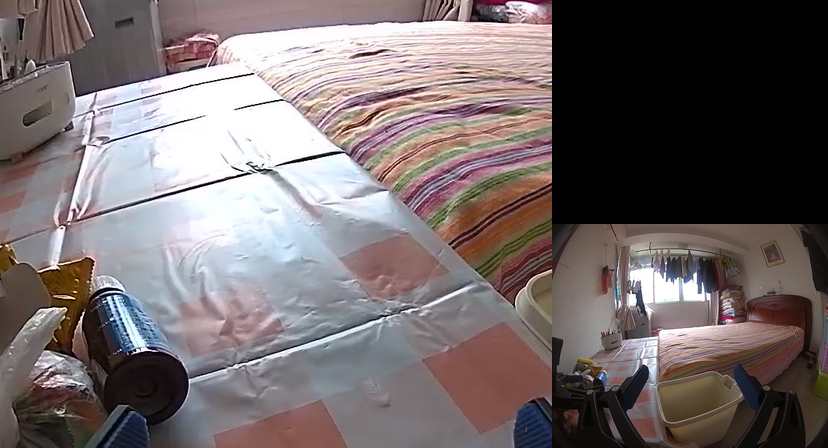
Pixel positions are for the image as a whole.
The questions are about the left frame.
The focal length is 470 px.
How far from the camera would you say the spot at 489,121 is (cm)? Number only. 52.3
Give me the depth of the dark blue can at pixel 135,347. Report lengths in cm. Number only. 20.4
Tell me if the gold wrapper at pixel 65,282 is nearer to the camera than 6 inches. Nope.
